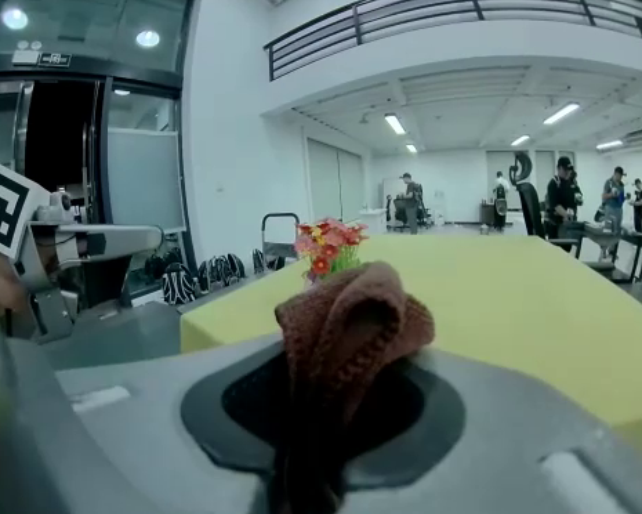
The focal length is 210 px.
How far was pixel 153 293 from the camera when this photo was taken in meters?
2.10

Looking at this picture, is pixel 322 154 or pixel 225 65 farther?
pixel 322 154

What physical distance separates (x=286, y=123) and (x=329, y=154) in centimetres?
170.9

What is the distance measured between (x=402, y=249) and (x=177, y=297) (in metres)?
2.26

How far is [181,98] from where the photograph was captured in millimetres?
1885

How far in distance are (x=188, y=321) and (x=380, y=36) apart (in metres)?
3.24

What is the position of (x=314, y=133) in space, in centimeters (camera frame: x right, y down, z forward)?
(-15.7, -256.1, 386.7)

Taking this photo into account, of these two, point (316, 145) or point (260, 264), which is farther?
point (316, 145)

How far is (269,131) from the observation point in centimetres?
293.3

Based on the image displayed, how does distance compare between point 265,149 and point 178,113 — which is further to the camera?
point 265,149

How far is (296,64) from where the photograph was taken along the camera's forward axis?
229.3 centimetres

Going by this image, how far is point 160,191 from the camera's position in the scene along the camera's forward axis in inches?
81.48

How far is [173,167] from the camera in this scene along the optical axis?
6.983ft

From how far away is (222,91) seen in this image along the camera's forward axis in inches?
83.34

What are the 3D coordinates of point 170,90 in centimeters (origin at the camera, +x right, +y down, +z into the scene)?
(-190.7, -198.3, 176.6)

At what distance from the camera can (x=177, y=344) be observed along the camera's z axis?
1.44 meters

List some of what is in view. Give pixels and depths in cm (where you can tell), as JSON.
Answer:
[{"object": "brown cloth", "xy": [349, 319]}, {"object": "flower pot", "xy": [327, 250], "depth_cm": 35.4}]

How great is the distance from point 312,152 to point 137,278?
3862 mm
